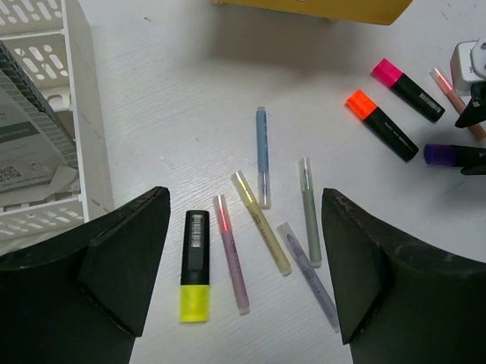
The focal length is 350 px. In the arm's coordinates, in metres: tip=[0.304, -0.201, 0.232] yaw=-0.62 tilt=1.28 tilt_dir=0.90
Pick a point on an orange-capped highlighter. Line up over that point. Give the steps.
Orange-capped highlighter: at (360, 104)
Going straight down, the gripper lands at: (217, 254)
Gap right in the image ≈ 0.166 m
Gap up in the image ≈ 0.179 m
Image right, in the arm's axes = (cos(yaw), sin(yaw)) = (cos(-0.62), sin(-0.62)) = (0.814, -0.581)
Image up, in the arm's axes = (-sin(yaw), cos(yaw)) = (0.581, 0.814)
Move = gap right * image right + gap up * image up = 0.166 * (0.814, -0.581) + 0.179 * (0.581, 0.814) = (0.239, 0.049) m
New position = tip + move = (0.304, -0.201) + (0.239, 0.049) = (0.543, -0.152) m
Length of the move = sqrt(0.239^2 + 0.049^2) = 0.244 m
Already lined up (within 0.02 m)? 0.244 >= 0.02, so no
